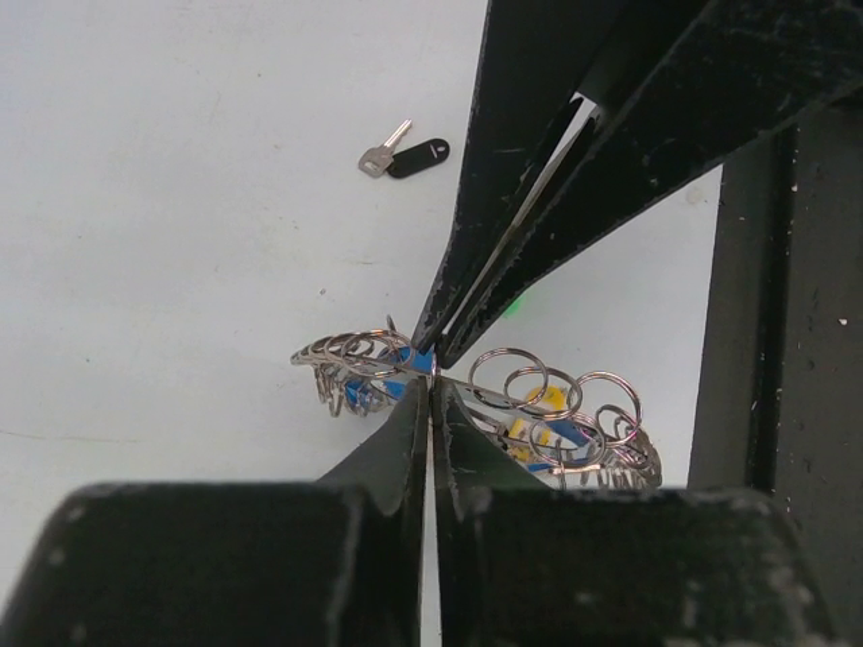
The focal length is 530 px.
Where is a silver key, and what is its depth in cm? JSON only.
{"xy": [375, 161], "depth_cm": 38.7}
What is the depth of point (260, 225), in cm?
38.8
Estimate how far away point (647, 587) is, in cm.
3.1
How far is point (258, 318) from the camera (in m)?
0.362
